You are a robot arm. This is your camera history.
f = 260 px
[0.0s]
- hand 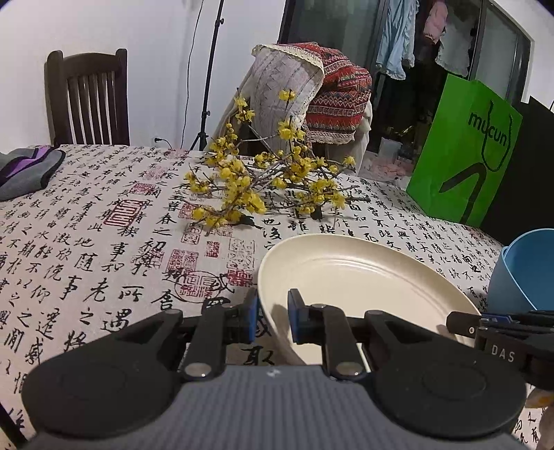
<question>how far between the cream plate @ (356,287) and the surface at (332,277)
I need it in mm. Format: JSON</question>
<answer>{"result_mm": 24}</answer>
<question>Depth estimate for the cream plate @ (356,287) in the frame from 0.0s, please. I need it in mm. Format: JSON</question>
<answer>{"result_mm": 219}</answer>
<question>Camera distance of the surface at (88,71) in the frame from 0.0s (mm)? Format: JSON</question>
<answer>{"result_mm": 537}</answer>
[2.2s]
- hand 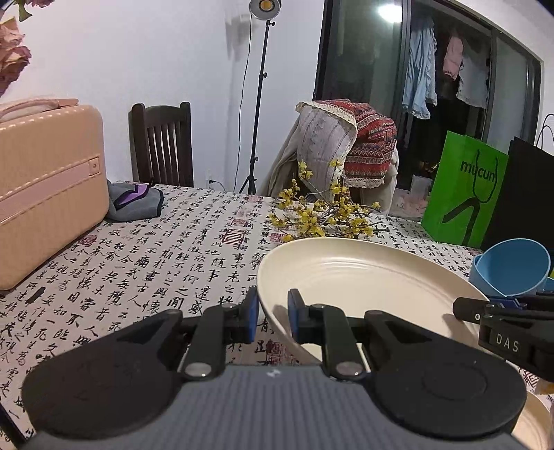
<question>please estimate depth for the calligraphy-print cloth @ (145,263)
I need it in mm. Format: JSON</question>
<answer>{"result_mm": 375}</answer>
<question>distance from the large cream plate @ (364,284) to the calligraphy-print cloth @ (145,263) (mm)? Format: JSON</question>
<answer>{"result_mm": 325}</answer>
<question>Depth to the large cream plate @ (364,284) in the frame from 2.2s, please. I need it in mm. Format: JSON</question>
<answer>{"result_mm": 224}</answer>
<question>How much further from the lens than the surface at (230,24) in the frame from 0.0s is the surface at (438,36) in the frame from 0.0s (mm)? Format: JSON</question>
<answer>{"result_mm": 431}</answer>
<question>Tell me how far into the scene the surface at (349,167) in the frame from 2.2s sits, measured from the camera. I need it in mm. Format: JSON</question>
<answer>{"result_mm": 1096}</answer>
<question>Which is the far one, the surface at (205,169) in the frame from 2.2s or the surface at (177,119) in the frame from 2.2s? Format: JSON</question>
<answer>{"result": "surface at (205,169) in the frame from 2.2s"}</answer>
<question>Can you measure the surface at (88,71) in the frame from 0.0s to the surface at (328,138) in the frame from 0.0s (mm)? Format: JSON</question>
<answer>{"result_mm": 881}</answer>
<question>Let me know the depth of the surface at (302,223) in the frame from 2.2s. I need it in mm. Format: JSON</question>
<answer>{"result_mm": 476}</answer>
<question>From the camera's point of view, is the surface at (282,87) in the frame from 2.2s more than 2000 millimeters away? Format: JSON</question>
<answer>{"result": false}</answer>
